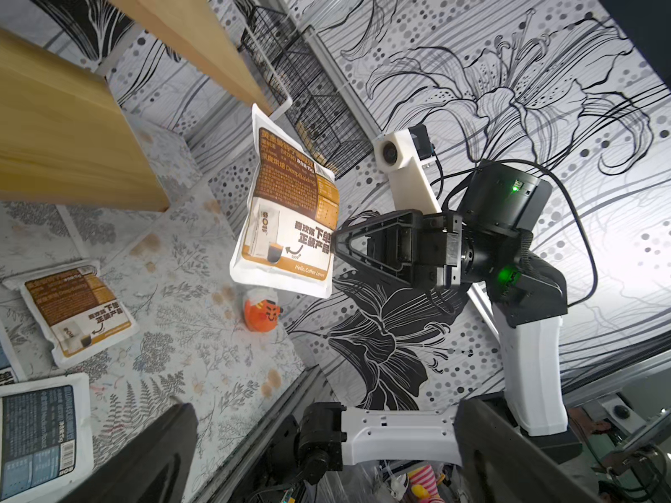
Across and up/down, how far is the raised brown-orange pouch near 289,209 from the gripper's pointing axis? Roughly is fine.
Shift 2 cm left and 2 cm up.
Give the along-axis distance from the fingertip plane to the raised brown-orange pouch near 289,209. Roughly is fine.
13 cm more.
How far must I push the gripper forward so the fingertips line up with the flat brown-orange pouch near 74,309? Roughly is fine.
21 cm in the pointing direction.
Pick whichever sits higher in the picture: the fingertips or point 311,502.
The fingertips are higher in the picture.
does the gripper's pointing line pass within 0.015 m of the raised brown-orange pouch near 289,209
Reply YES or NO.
NO
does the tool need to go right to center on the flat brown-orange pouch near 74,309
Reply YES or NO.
NO
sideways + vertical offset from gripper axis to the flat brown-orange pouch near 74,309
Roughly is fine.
Go 30 cm left and 12 cm down.
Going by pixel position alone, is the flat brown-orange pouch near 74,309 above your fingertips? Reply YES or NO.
YES.
